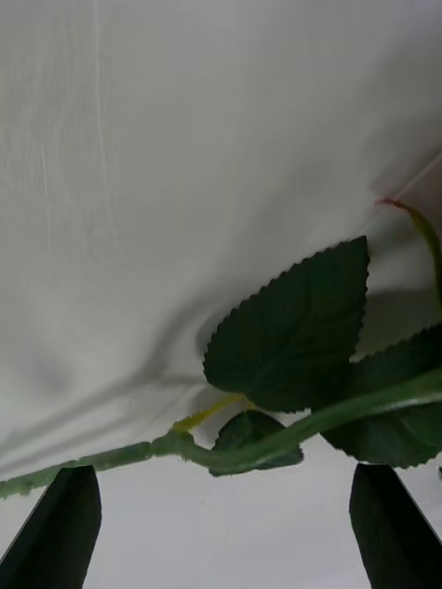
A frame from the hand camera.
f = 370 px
the spot at (415,296) depth estimate - 10 cm
the spot at (164,413) depth estimate - 13 cm
the spot at (139,414) depth estimate - 12 cm
the spot at (34,314) depth estimate - 9 cm
the spot at (148,356) depth estimate - 11 cm
the spot at (112,183) depth estimate - 7 cm
